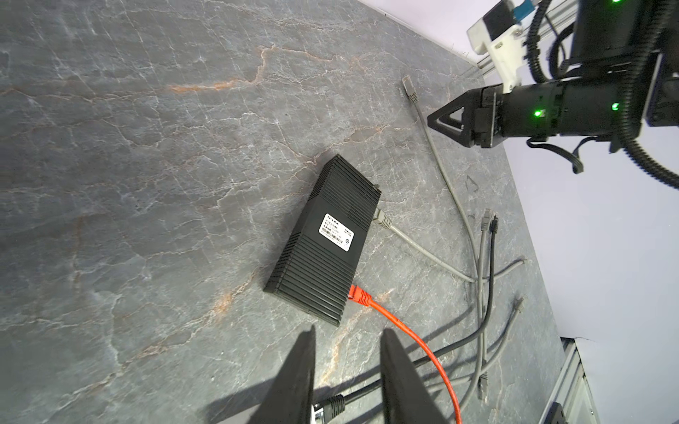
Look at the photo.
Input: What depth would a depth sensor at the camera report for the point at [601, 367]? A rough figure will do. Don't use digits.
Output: Twenty-three inches
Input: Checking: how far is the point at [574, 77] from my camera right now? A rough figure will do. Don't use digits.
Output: Ten inches
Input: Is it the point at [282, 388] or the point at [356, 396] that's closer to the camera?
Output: The point at [282, 388]
